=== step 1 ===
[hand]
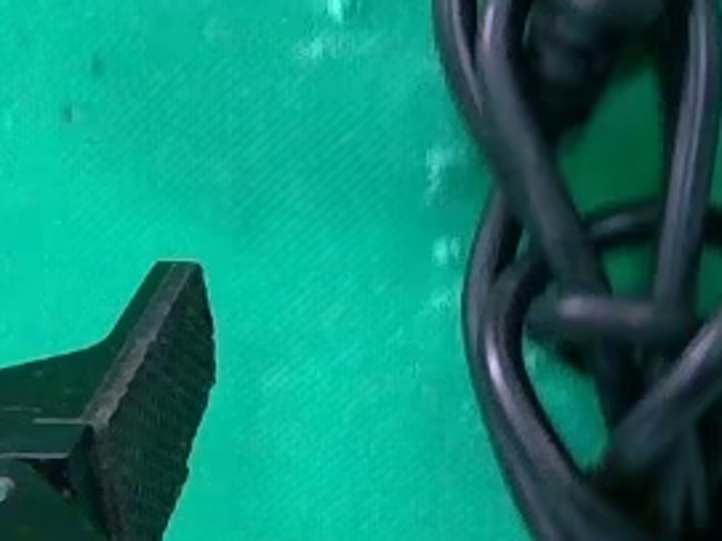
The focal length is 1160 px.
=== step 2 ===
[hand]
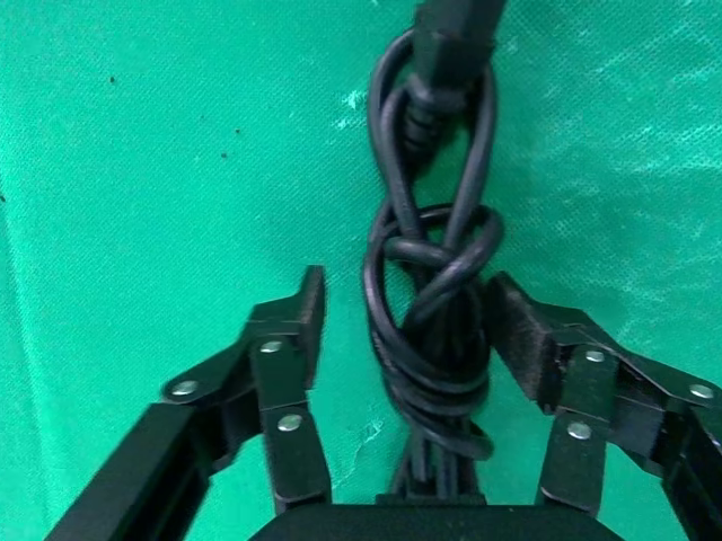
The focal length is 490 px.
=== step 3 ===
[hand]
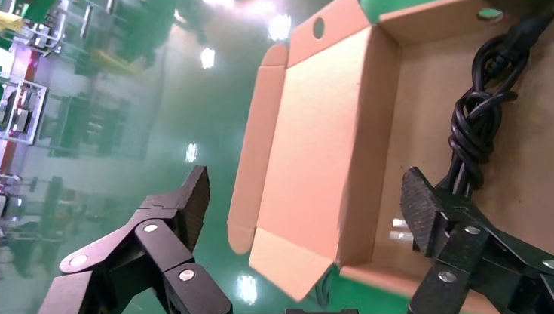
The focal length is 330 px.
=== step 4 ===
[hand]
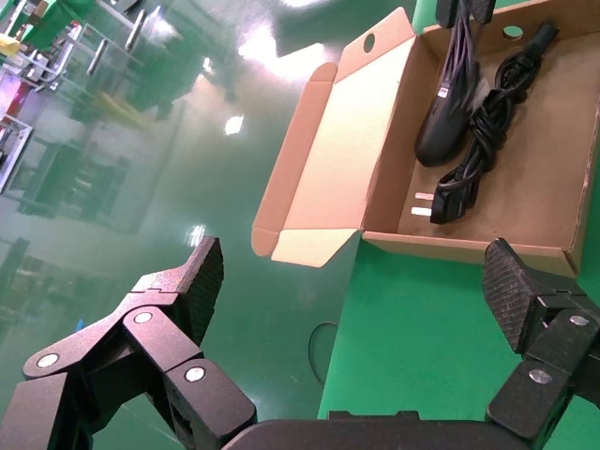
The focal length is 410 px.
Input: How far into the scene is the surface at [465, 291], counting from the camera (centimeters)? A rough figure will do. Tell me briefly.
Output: 35 centimetres.
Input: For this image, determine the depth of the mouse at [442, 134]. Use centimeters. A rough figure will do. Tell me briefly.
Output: Its depth is about 38 centimetres.
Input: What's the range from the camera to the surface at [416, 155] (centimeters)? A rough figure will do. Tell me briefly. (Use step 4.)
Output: Looks like 41 centimetres.
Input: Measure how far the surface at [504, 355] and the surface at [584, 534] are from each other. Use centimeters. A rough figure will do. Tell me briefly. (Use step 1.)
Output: 3 centimetres
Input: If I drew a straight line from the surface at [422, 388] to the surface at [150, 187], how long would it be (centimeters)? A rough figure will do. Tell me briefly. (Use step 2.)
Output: Roughly 12 centimetres.
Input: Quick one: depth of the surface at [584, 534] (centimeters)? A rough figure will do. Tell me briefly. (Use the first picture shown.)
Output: Its depth is about 16 centimetres.
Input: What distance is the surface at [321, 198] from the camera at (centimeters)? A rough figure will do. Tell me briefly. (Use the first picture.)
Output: Maybe 20 centimetres.
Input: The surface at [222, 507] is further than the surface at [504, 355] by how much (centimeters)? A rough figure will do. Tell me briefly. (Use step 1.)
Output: 5 centimetres farther.
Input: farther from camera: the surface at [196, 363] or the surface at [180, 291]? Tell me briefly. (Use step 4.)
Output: The surface at [180, 291].
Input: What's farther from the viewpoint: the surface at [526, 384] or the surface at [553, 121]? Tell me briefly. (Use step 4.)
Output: The surface at [553, 121] is more distant.
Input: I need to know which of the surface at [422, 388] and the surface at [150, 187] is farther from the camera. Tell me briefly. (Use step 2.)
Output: The surface at [150, 187] sits farther back.
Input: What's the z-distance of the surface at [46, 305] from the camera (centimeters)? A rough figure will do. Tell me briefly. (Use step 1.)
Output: I'd say 21 centimetres.
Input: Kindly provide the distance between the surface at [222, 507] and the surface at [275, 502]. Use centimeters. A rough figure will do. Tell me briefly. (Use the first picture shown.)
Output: Somewhere around 1 centimetre.
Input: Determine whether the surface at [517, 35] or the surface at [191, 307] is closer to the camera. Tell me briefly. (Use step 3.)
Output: That's the surface at [191, 307].
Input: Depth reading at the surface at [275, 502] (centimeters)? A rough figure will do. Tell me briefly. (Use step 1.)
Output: Roughly 21 centimetres.
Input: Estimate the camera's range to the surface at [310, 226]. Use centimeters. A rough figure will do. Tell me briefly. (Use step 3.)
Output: Somewhere near 33 centimetres.
